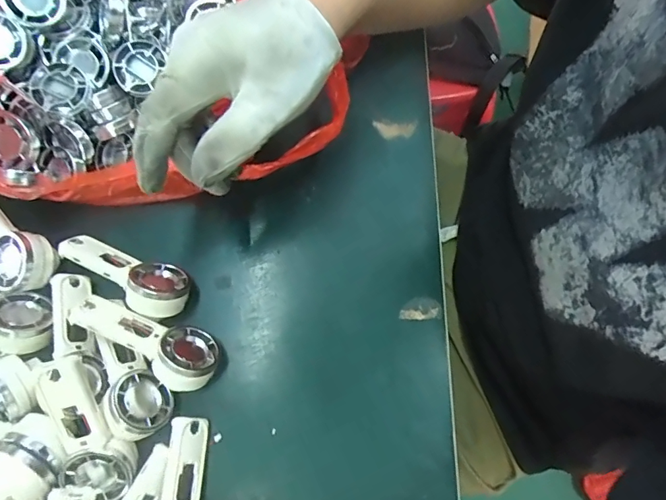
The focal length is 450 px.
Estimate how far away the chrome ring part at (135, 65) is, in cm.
31.7
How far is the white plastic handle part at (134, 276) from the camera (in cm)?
30.3
